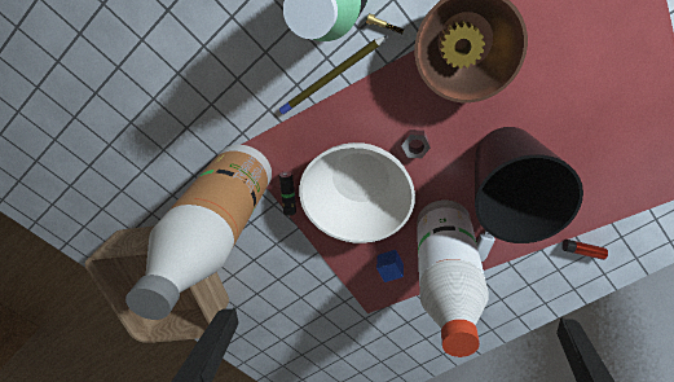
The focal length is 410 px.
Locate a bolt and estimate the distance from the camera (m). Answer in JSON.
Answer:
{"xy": [383, 23], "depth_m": 0.354}

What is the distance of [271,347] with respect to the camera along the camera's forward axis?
24.57 inches

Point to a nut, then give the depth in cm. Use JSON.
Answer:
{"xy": [415, 150], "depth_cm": 41.4}

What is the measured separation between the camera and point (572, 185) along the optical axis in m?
0.330

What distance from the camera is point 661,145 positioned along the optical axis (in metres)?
0.374

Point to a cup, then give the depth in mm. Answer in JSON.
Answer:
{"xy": [523, 188], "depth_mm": 399}

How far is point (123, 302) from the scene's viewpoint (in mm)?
554

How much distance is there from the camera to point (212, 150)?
46.0 cm

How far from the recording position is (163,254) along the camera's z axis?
0.322 m

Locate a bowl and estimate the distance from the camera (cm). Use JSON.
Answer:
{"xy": [498, 47], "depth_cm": 34.4}

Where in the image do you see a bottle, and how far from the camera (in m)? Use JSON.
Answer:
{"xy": [318, 4], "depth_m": 0.233}

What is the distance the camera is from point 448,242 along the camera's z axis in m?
0.386

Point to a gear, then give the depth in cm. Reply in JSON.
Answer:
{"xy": [465, 52], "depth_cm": 34.3}
